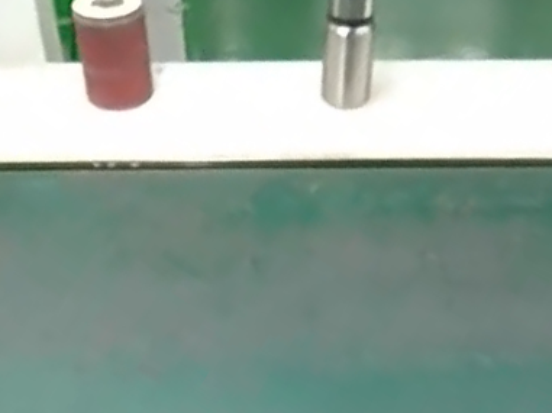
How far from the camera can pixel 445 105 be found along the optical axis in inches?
49.29

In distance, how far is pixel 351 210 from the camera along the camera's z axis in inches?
43.83

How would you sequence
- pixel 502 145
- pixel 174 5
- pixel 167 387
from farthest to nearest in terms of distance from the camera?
pixel 174 5
pixel 502 145
pixel 167 387

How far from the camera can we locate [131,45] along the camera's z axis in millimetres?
1223

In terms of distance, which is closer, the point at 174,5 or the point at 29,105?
the point at 29,105

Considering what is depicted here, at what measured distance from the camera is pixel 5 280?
3.245 ft

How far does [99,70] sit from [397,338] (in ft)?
2.03

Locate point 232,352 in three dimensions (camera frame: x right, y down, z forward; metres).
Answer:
(-0.049, 0.164, 0.904)

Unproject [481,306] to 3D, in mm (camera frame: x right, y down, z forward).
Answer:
(249, 121, 985)

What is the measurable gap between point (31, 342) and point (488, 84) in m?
0.78

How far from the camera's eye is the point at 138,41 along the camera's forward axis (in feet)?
4.01

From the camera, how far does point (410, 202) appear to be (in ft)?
3.75

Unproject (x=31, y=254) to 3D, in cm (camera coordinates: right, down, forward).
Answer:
(-31.3, 6.1, 103.3)

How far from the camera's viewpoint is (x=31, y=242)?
1052 millimetres

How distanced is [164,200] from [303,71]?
338 mm

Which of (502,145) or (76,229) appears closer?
(76,229)

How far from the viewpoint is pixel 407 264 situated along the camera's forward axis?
1044 millimetres

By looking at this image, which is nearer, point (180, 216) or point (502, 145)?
point (180, 216)

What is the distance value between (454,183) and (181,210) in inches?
15.53

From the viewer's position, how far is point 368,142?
1234 millimetres

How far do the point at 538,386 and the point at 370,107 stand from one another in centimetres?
53.3

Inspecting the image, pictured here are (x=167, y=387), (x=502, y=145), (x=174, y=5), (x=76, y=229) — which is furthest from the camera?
(x=174, y=5)

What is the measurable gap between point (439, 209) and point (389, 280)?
170 mm
